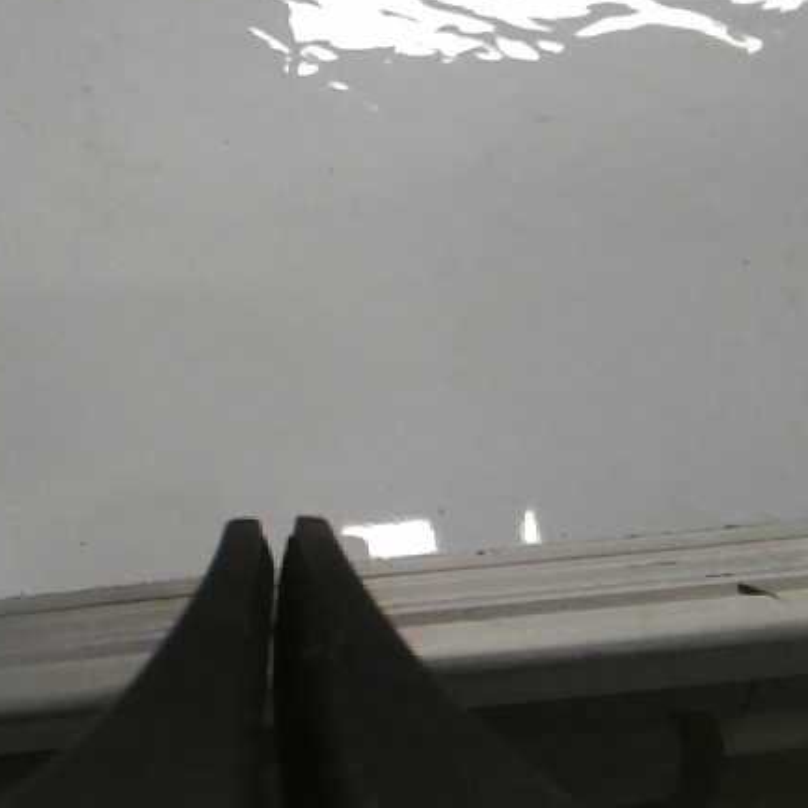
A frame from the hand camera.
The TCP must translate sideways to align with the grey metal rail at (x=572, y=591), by 5.3 cm right.
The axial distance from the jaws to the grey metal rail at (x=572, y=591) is 3.6 cm.
